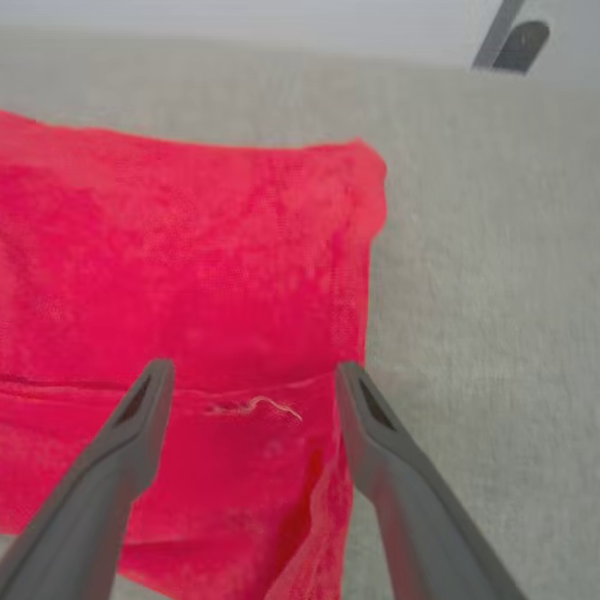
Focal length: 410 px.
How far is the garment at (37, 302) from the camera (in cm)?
20.2
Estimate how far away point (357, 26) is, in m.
0.410
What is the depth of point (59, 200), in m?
0.207
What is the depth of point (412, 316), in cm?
19.4
